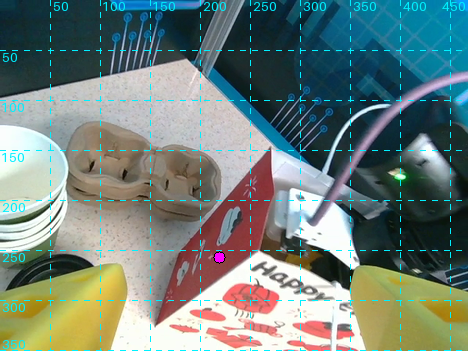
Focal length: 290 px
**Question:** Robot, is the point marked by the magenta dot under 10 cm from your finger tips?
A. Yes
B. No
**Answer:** B. No

